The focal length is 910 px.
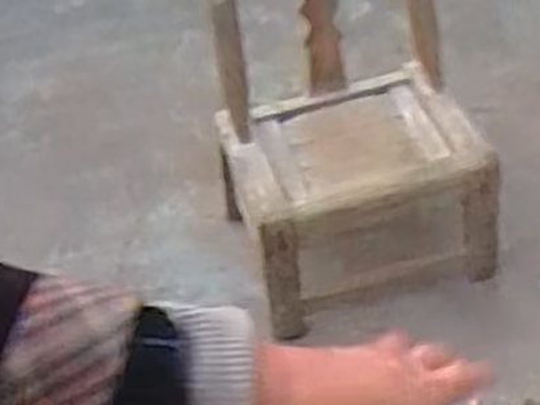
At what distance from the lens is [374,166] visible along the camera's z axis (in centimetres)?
161.6

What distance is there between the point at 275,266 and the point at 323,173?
0.603 ft

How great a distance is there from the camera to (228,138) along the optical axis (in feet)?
5.49

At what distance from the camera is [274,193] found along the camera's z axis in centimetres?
159.7

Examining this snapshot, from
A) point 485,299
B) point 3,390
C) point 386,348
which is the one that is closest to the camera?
point 3,390

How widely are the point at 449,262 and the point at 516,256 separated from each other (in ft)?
0.79

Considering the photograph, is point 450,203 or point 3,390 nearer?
point 3,390

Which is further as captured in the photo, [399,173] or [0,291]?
[399,173]

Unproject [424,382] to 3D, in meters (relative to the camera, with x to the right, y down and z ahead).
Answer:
(0.082, 0.096, 0.477)

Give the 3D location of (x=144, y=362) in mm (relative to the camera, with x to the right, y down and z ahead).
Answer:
(-56, 72, 414)

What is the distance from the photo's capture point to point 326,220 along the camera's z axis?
158.3 centimetres

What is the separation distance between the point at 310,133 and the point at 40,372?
4.332 feet

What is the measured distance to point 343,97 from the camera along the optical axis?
174.8 centimetres

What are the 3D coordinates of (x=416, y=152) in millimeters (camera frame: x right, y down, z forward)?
(270, -93, 1657)

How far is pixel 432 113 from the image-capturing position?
167.5 cm

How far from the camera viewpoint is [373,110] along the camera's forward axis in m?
1.72

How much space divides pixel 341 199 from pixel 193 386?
115.8 centimetres

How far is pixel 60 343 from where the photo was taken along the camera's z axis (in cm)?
39.9

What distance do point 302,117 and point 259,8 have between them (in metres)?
0.97

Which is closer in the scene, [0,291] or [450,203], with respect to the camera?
[0,291]

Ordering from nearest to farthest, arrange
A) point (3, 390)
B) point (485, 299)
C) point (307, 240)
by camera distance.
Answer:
point (3, 390), point (307, 240), point (485, 299)

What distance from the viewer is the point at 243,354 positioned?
42.1cm

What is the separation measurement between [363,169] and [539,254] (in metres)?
0.54
